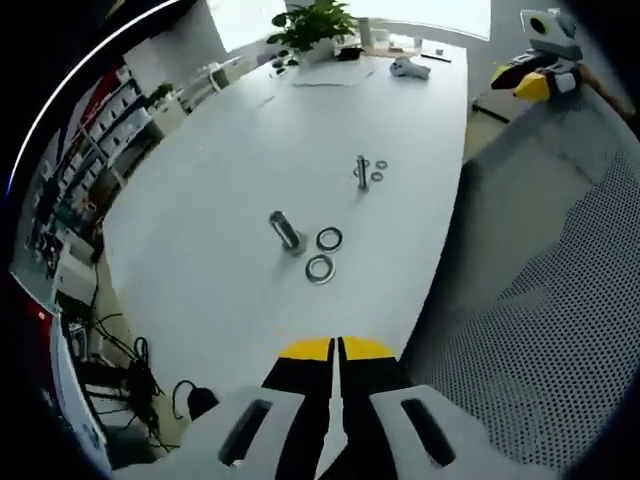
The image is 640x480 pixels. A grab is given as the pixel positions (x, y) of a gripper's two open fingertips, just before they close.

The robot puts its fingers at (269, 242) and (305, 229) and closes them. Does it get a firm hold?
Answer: Yes

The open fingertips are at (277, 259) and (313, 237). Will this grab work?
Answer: No

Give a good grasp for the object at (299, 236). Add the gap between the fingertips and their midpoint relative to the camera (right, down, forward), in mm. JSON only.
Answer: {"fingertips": [[264, 242], [309, 221]], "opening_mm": 59, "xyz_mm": [-54, -12, 242]}

